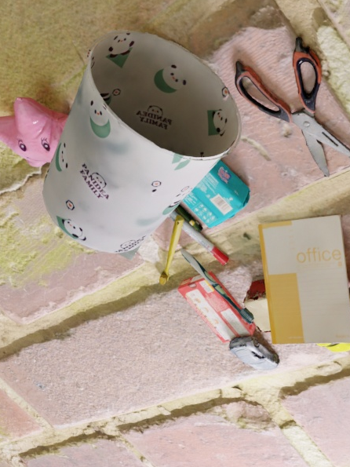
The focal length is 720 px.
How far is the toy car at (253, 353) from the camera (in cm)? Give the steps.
Endpoints: (234, 338), (273, 368)
Real size ≈ 9.7 cm
Apparent size = √((273 - 234)² + (368 - 338)²) = 49 px
Distance from the camera = focal length · real size / apparent size = 720 · 9.7 / 49 = 142.5 cm
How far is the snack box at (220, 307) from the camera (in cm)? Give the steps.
Endpoints: (185, 280), (244, 336)
Real size ≈ 15.4 cm
Apparent size = √((244 - 185)² + (336 - 280)²) = 81 px
Distance from the camera = focal length · real size / apparent size = 720 · 15.4 / 81 = 136.9 cm
